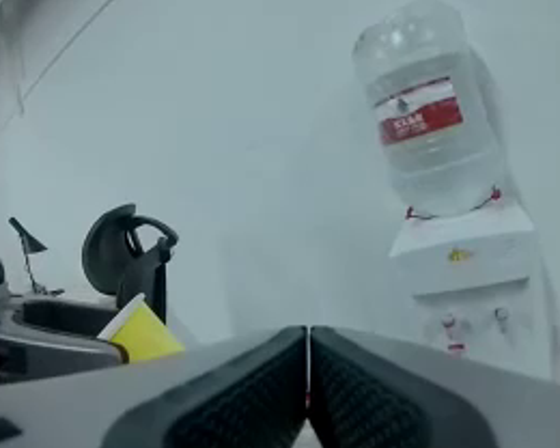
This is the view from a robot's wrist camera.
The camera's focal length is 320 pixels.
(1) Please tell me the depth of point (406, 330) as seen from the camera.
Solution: The depth is 984 mm.
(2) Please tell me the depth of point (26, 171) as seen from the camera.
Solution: The depth is 1979 mm.
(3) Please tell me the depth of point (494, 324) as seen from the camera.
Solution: The depth is 603 mm.
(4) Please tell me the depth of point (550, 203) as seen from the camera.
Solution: The depth is 678 mm.
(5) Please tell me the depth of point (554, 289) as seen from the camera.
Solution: The depth is 730 mm.
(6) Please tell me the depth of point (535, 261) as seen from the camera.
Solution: The depth is 509 mm.
